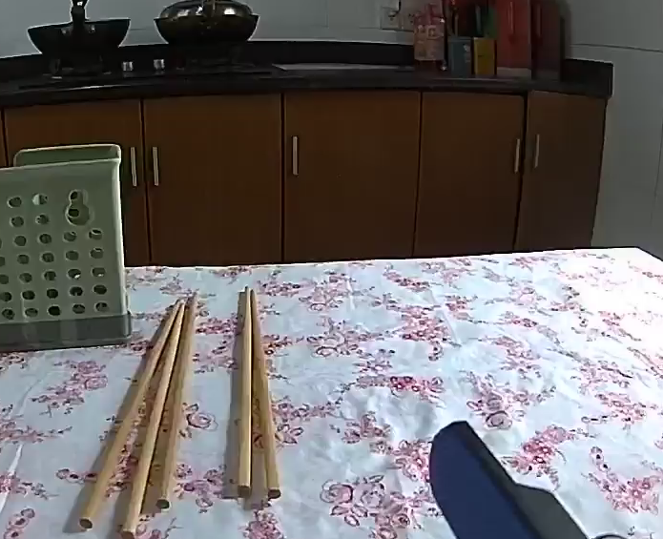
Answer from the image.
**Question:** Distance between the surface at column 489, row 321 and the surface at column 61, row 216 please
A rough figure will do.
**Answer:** 36 cm

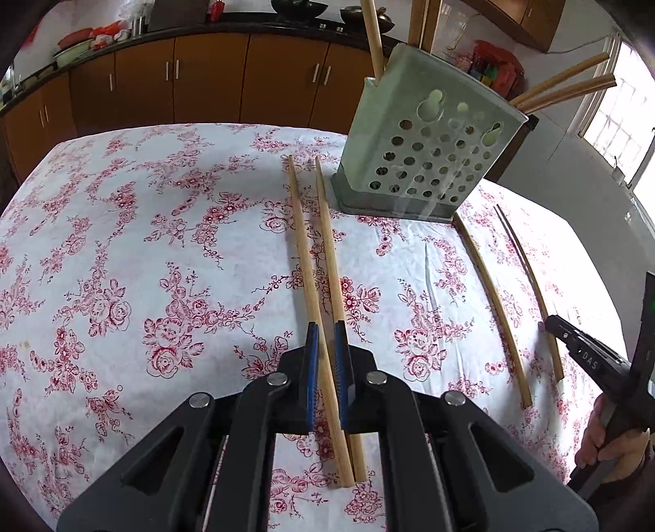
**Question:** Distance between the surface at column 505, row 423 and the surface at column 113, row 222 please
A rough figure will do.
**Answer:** 33 cm

